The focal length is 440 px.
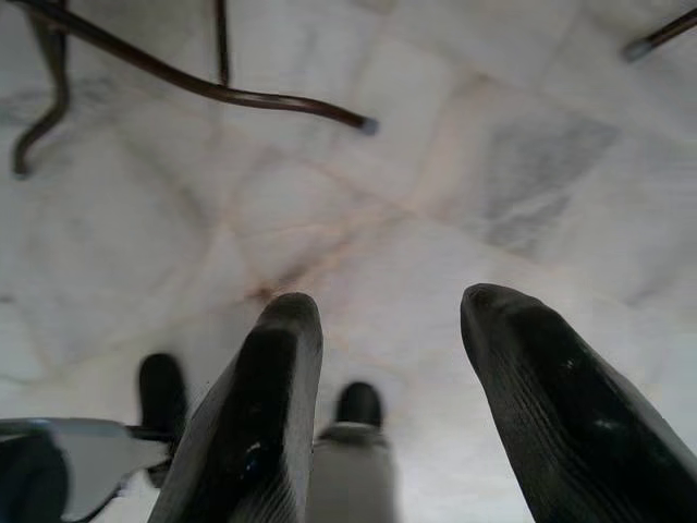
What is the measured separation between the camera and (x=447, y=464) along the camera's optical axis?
622 millimetres

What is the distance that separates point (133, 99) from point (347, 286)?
1.858ft

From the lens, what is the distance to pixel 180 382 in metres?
0.670

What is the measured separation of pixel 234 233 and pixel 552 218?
498 millimetres

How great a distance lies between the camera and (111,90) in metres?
0.852

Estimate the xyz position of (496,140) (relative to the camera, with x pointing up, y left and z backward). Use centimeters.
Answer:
(19.2, -23.7, -70.1)

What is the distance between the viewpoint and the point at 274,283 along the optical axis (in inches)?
27.16

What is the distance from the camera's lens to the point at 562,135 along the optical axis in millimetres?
698

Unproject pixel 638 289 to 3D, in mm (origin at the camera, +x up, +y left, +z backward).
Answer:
(-42, -424, -636)

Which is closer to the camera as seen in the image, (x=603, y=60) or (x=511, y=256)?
(x=511, y=256)

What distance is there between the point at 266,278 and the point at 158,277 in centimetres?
19.1

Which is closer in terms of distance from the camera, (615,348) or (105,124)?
(615,348)

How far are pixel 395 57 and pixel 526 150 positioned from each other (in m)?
0.284

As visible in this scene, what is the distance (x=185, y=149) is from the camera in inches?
31.18

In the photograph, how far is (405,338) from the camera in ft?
2.147

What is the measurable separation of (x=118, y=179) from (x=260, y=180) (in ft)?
0.977

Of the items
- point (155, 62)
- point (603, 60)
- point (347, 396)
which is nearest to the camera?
point (155, 62)

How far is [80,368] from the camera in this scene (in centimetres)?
71.2

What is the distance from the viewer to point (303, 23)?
0.812 metres

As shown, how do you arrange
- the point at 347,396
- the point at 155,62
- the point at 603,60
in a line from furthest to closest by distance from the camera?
1. the point at 603,60
2. the point at 347,396
3. the point at 155,62

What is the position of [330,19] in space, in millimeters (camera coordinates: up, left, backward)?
(448, 32, -811)

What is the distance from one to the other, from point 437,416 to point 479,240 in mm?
267

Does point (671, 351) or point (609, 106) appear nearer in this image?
point (671, 351)
